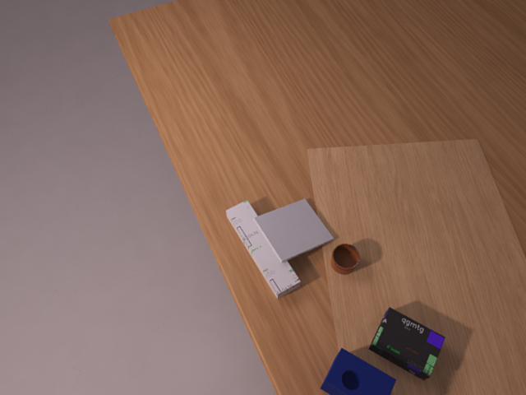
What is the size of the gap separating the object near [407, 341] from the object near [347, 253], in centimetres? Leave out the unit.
6.3
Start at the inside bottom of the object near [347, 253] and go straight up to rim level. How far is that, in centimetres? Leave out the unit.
1.5
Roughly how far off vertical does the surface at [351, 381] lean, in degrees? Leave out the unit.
90
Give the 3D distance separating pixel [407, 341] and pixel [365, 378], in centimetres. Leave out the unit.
7.6
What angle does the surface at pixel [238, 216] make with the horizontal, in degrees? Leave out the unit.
0
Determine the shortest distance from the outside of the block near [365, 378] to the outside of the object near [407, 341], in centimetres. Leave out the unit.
2.8
